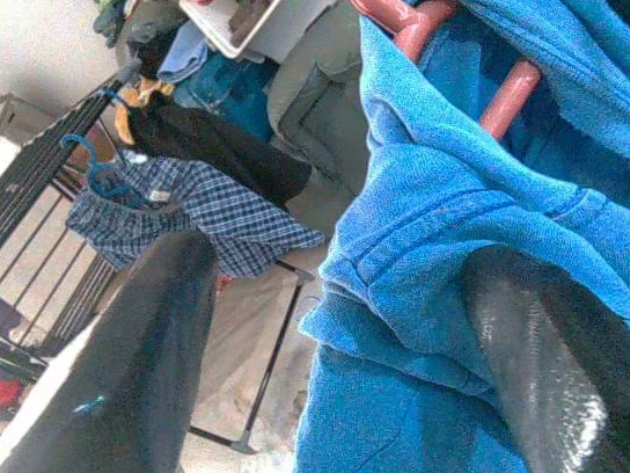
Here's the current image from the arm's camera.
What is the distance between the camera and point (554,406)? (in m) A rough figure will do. About 0.07 m.
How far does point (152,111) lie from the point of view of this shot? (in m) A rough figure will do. About 0.89 m.
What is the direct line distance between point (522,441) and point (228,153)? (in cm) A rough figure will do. About 84 cm.
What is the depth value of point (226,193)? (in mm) About 861 mm.
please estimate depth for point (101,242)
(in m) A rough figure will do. About 0.95 m.
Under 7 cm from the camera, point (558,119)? No.
